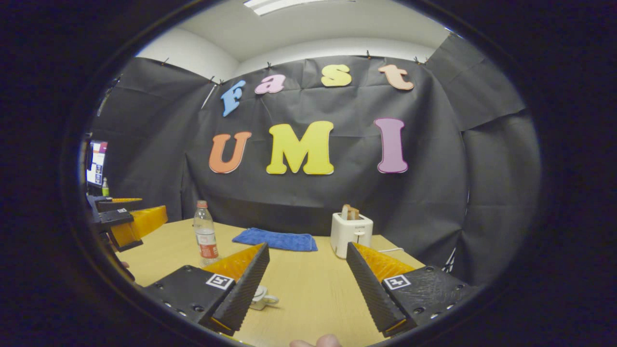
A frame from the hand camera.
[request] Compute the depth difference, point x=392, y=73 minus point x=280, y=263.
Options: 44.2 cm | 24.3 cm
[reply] 24.3 cm
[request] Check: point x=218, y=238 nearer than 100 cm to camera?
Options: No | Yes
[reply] Yes
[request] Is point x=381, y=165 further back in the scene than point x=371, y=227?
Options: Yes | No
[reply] Yes
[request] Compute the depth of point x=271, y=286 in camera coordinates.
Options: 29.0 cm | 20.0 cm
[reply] 29.0 cm
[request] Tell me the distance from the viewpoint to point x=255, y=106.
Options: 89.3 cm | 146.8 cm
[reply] 89.3 cm
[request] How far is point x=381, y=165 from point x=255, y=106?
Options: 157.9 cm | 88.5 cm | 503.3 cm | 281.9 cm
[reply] 88.5 cm
